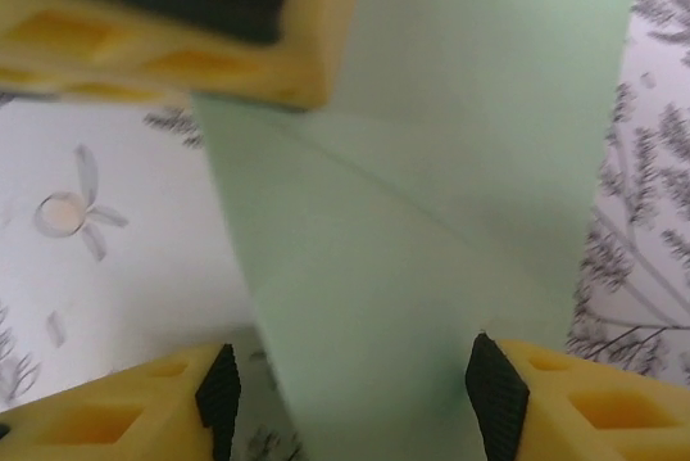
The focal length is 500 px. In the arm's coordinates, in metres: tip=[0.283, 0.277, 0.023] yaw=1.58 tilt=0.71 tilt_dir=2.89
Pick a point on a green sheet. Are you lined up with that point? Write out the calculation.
Green sheet: pixel (452, 123)
Going straight down, the gripper lands at: (349, 360)
Gap right in the image ≈ 0.024 m
Gap up in the image ≈ 0.051 m
Image right, in the arm's axes = (cos(yaw), sin(yaw)) = (cos(1.58), sin(1.58)) = (-0.009, 1.000)
Image up, in the arm's axes = (-sin(yaw), cos(yaw)) = (-1.000, -0.009)
Move = gap right · image right + gap up · image up = 0.024 · (-0.009, 1.000) + 0.051 · (-1.000, -0.009) = (-0.051, 0.024) m
Target = tip + move = (0.283, 0.277) + (-0.051, 0.024) = (0.232, 0.301) m
Distance to move = √((-0.051)² + 0.024²) = 0.056 m
Lined up (within 0.02 m)? 0.056 ≥ 0.02, so no
